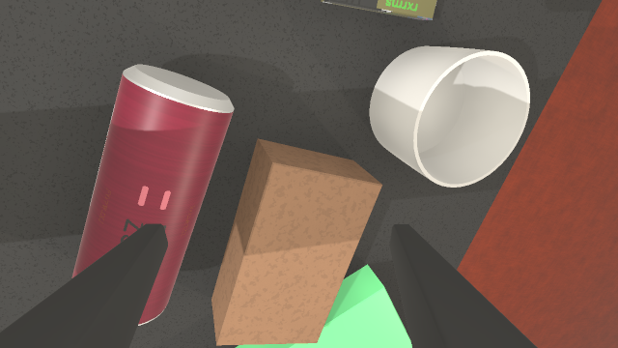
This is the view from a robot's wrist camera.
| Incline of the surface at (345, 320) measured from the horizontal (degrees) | 1 |
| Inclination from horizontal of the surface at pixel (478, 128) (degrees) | 89 |
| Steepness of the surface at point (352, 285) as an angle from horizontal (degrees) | 90 |
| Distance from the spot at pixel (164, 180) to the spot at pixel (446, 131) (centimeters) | 20 |
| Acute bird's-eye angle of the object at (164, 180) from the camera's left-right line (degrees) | 67 |
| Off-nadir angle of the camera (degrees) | 30 |
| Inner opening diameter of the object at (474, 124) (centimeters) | 8 |
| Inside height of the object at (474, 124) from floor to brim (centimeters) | 5 |
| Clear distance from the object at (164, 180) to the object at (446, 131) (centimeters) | 9 |
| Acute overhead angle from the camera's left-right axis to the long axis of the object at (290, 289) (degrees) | 71 |
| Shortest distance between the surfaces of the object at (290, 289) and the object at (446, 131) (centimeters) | 2 |
